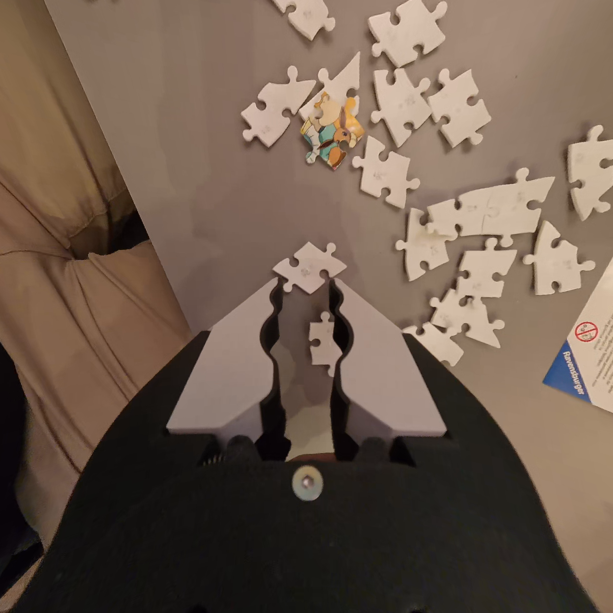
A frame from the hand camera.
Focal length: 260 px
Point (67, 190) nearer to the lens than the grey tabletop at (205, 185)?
no
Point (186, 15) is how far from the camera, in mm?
142 millimetres
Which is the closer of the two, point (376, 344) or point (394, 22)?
point (376, 344)
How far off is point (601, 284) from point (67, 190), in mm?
409 millimetres
